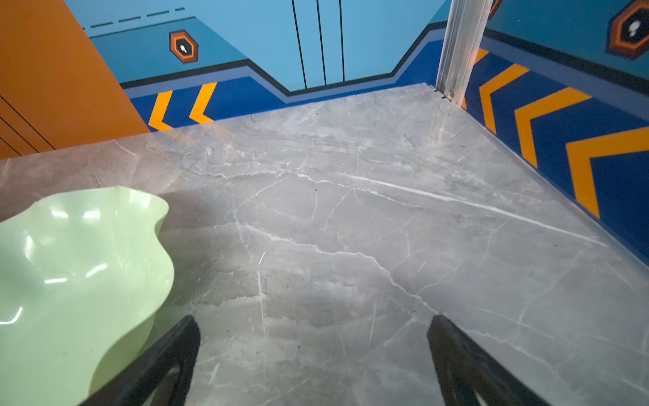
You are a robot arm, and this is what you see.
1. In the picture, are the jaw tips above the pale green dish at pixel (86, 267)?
No.
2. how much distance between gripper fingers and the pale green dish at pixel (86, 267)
The gap is 24.1cm.
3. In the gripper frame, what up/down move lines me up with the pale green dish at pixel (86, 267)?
Shift 6.2cm down.
